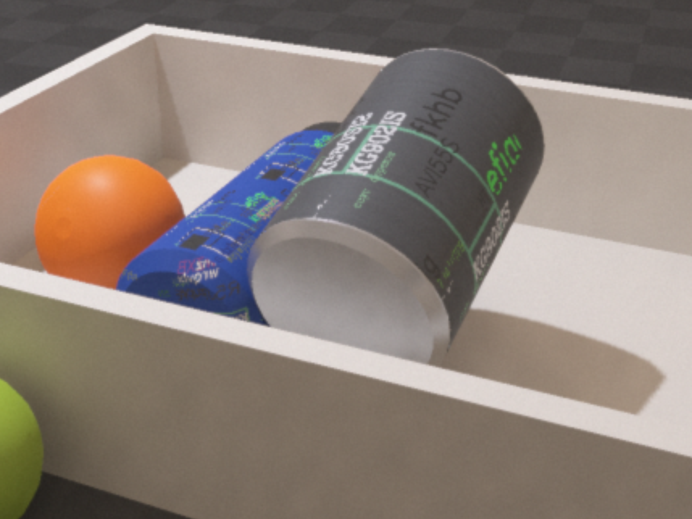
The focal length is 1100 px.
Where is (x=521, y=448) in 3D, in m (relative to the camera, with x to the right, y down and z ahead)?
(0.048, 0.051, 0.298)

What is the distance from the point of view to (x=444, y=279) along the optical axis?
1.142 ft

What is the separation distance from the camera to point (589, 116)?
51.0 cm

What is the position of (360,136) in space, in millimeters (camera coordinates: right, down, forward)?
(5, -42, 376)

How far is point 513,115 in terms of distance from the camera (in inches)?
15.63

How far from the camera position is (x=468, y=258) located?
14.21 inches

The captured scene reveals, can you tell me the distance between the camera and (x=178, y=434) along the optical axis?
35.0cm

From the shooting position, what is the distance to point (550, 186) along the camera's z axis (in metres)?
0.533

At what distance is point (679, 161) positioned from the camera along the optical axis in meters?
0.503

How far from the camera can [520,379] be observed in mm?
432

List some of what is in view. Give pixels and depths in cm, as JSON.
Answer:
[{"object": "can", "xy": [402, 210], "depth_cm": 34.8}]
